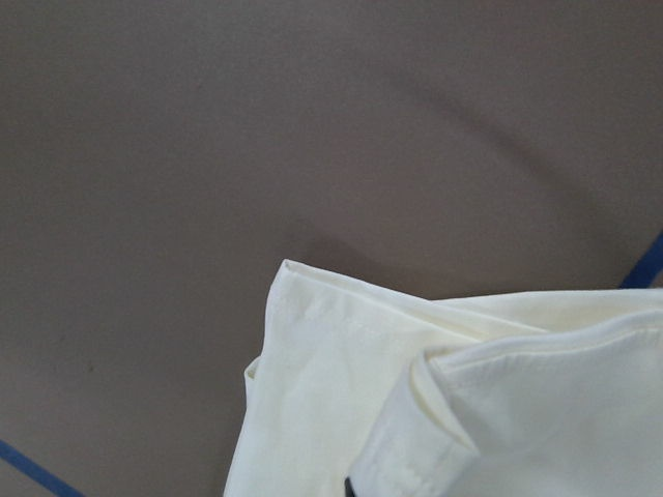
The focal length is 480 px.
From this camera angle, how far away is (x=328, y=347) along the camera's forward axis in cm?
21.8

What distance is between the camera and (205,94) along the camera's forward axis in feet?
0.697

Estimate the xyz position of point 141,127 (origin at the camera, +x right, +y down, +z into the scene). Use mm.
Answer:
(-88, -55, 220)

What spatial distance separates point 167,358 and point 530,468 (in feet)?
0.560

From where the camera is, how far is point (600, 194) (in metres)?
0.195

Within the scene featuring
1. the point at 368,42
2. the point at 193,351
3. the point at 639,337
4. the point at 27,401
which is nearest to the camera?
the point at 639,337

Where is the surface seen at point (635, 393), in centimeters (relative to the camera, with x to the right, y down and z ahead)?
(11.2, 5.4, 17.7)

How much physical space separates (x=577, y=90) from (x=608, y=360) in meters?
0.105

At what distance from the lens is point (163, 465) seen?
250mm

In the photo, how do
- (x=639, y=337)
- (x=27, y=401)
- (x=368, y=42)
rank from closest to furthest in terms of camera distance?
(x=639, y=337) < (x=368, y=42) < (x=27, y=401)

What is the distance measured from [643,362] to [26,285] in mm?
279

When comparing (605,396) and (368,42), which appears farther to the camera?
(368,42)

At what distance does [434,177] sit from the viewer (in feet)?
0.668

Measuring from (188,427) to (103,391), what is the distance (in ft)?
0.159

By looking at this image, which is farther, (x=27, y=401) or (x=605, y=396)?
(x=27, y=401)

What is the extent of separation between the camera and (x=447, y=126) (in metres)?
0.199

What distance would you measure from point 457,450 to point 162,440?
162 millimetres

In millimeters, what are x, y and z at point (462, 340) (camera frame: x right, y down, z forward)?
(55, 40, 203)

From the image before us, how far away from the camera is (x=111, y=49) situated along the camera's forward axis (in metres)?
0.215

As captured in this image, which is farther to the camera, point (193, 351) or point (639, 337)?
point (193, 351)

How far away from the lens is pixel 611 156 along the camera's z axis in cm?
19.2

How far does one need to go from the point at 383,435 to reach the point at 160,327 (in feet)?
0.423

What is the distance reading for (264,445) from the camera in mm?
234
